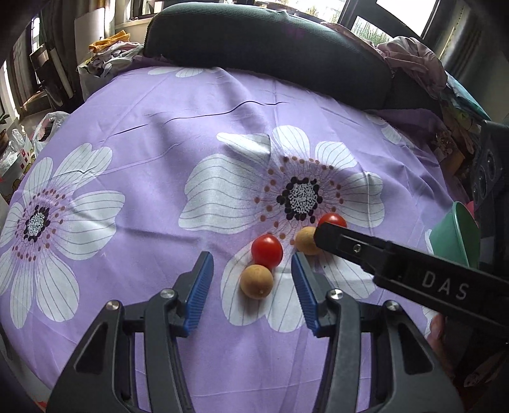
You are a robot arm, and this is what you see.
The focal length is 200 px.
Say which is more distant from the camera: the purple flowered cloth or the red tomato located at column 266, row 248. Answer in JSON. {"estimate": "purple flowered cloth"}
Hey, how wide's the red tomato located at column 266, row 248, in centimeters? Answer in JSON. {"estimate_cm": 2.4}
